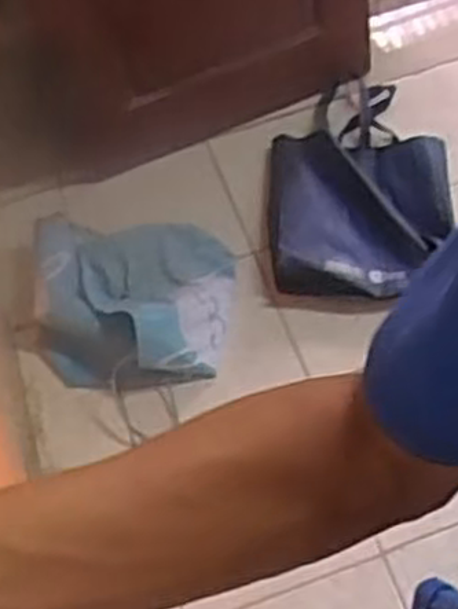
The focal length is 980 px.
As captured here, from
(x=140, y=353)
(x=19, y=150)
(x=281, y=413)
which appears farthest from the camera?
(x=19, y=150)

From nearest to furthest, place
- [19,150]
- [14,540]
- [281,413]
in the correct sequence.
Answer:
[14,540]
[281,413]
[19,150]

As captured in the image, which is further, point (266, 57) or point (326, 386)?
point (266, 57)

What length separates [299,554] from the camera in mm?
411

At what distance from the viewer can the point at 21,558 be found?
36.2 cm

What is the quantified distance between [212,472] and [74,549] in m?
0.060

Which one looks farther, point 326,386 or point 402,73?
point 402,73

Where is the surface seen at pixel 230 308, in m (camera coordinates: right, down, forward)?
(0.003, 0.007, 1.656)

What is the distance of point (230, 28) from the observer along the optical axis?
1.780 metres

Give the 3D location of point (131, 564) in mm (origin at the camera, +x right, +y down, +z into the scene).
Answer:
(-37, 98, 377)

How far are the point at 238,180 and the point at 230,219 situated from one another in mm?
97

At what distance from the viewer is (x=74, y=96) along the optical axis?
1758mm

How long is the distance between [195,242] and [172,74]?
308 mm

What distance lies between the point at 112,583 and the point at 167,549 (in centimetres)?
2.4

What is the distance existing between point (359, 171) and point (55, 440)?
0.749 meters

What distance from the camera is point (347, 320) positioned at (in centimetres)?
164.3

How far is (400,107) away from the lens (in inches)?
75.38

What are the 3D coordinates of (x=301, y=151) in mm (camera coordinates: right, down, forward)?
(139, -290, 1861)

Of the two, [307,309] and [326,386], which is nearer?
[326,386]

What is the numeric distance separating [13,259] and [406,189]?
29.79 inches

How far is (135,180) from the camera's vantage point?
1857 mm

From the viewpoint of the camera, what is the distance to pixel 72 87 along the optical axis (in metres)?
1.742

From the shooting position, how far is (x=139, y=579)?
1.244ft
